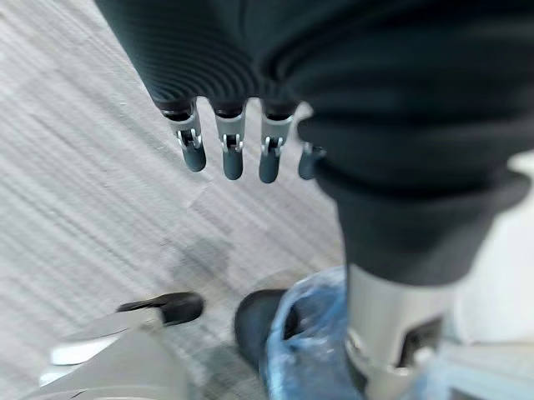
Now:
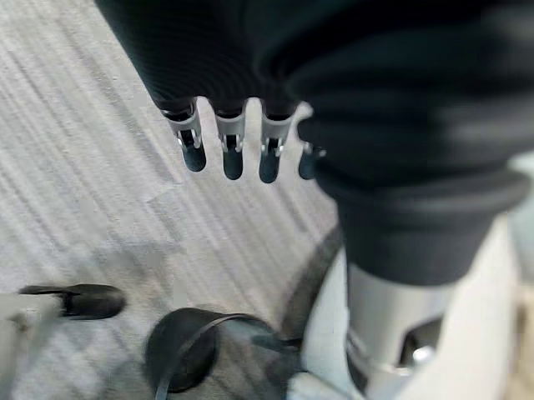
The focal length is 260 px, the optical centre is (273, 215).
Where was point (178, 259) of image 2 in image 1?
[234, 250]
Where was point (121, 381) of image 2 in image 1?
[224, 365]
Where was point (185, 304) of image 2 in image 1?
[255, 288]
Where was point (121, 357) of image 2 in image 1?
[216, 345]
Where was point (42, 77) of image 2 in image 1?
[65, 127]
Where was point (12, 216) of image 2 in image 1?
[88, 254]
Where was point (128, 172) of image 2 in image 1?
[165, 185]
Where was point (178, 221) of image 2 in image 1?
[223, 215]
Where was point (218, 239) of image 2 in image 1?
[264, 221]
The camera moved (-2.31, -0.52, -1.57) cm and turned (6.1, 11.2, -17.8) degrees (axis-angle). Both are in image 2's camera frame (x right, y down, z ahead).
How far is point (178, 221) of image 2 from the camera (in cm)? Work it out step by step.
In image 1: (223, 215)
Lens distortion: small
Corrected for the turn = (223, 215) rotated by (-6.1, -11.2, 17.8) degrees = (166, 219)
Disparity in x = 166 - 178 = -12 px
Pixels from centre = 166 - 273 = -107 px
Depth = (focal length × move right - pixels from centre × move ahead) / disparity = (260 × (-2.31) - (-107) × (-1.57)) / (-12) = (-600.6 - 167.99) / (-12) = -768.59 / (-12) = 64.0 cm
